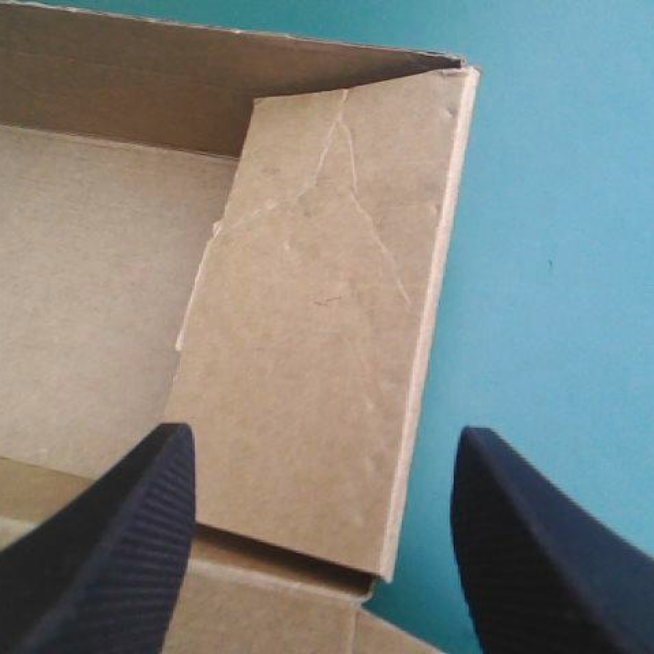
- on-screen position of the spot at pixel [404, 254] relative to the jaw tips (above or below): Above.
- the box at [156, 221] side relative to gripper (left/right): Left.
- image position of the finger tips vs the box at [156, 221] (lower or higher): Lower.
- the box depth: 35.3cm.
